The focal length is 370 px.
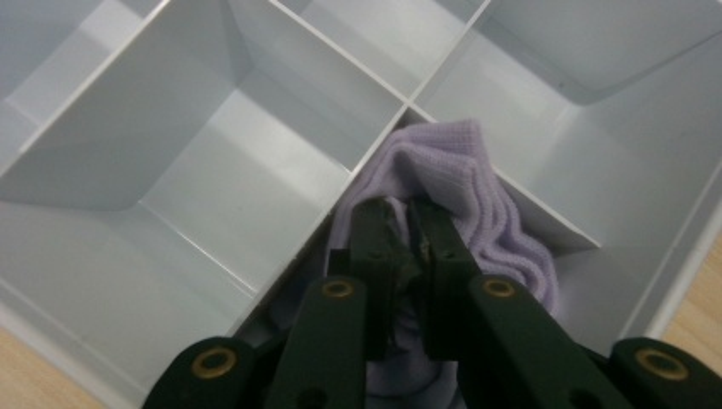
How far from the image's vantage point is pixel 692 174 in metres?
0.08

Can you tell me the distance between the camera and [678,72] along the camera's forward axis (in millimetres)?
115

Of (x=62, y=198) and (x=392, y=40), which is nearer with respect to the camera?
(x=62, y=198)

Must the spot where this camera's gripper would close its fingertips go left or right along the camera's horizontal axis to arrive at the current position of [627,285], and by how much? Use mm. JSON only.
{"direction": "right", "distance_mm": 48}

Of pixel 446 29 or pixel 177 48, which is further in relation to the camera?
pixel 446 29

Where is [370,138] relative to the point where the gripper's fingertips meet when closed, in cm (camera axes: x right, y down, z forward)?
(-0.5, -2.9, 1.7)

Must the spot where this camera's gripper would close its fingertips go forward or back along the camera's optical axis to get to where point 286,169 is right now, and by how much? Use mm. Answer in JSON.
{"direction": "forward", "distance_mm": 28}

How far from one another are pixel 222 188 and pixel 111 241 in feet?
0.14

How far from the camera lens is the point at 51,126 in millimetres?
83

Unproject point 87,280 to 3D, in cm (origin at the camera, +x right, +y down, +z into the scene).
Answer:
(-6.0, 1.7, 8.0)

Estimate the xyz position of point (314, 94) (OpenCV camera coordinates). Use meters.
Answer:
(-0.016, -0.037, 0.126)

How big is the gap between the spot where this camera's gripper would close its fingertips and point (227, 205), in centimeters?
6.4

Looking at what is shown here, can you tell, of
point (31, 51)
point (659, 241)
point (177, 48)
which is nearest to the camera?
point (659, 241)

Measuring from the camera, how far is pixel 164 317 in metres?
0.09

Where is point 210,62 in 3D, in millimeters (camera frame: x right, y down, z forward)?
(-47, -45, 116)

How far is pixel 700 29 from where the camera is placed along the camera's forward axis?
4.25 inches

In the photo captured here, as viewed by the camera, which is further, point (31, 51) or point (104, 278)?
point (31, 51)

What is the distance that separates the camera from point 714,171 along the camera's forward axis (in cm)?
7.8

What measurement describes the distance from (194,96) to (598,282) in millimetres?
128

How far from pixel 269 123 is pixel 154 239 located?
0.191ft

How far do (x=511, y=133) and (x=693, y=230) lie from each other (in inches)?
3.40

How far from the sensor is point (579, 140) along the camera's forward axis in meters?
0.14

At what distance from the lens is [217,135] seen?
14.0 cm

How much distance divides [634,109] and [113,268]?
0.17 meters

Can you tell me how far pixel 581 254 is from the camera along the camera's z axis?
0.302 feet

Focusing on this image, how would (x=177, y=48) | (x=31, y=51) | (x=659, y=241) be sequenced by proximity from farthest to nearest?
1. (x=31, y=51)
2. (x=177, y=48)
3. (x=659, y=241)

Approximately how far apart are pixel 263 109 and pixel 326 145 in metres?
0.03
